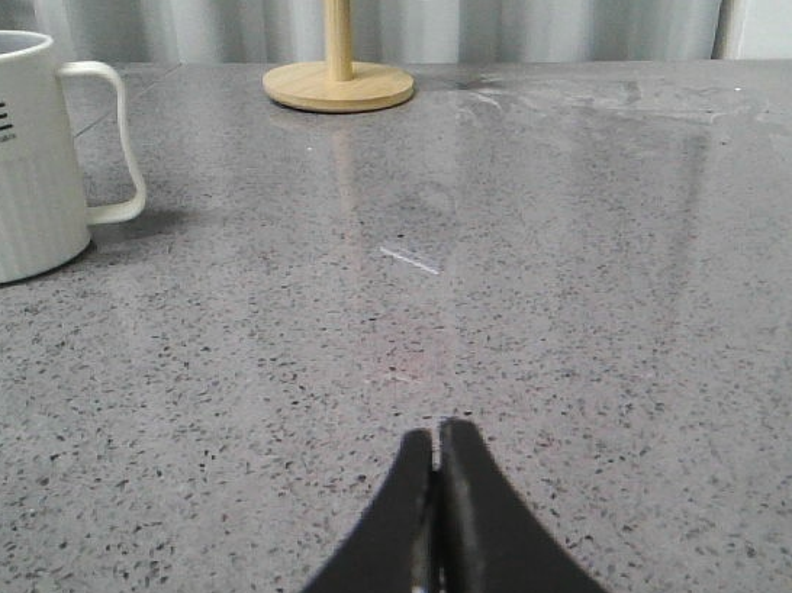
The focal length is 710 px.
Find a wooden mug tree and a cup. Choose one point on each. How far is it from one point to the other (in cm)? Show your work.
Wooden mug tree: pixel (337, 86), depth ≈ 58.7 cm
Cup: pixel (31, 216), depth ≈ 31.1 cm
Difference across the image ≈ 16.4 cm
Depth difference = 58.7 − 31.1 = 27.6 cm
Distance = √(difference across the image² + depth difference²) = √(16.4² + 27.6²) = 32.1 cm
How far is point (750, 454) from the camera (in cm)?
22.3
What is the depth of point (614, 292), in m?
0.312
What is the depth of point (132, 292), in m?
0.311
